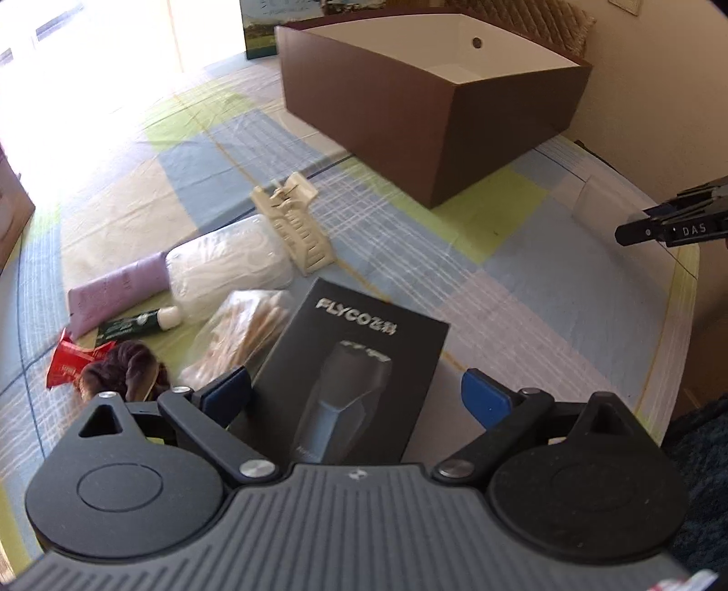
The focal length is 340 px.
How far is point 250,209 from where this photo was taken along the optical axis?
11.24 inches

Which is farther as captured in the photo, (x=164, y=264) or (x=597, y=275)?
(x=597, y=275)

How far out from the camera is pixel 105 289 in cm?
21.6

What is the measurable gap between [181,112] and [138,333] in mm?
360

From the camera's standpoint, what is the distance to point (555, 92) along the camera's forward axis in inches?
11.13

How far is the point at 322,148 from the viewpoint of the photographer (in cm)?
33.8

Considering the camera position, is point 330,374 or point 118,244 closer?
point 330,374

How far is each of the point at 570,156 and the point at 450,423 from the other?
0.383 meters

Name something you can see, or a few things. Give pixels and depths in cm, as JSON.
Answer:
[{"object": "dark scrunchie", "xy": [123, 373], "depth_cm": 16.3}, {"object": "green tube", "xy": [137, 325], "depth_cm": 20.8}, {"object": "purple pouch", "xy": [118, 291], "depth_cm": 21.6}, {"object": "white packet", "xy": [228, 268], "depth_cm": 22.2}, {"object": "black FLYCO shaver box", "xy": [360, 364], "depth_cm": 15.9}, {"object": "brown box", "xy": [410, 137], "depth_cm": 25.2}]

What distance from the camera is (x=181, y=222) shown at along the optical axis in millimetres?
276

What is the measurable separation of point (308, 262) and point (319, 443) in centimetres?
13.8

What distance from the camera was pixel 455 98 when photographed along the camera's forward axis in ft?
0.641

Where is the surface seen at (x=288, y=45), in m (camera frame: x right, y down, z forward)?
(-0.074, -0.264, 0.292)

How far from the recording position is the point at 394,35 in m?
0.386

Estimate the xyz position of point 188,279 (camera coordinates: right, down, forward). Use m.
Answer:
(-0.117, -0.007, 0.215)

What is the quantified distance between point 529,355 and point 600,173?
0.313m

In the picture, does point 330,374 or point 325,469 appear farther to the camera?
point 330,374

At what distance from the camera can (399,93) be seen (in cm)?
22.9
